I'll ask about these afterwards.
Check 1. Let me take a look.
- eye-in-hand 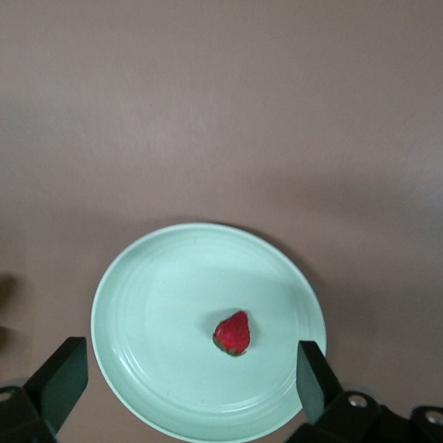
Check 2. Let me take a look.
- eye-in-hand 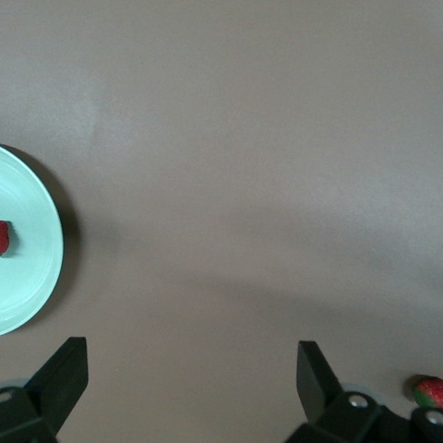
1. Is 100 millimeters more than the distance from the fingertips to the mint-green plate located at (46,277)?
no
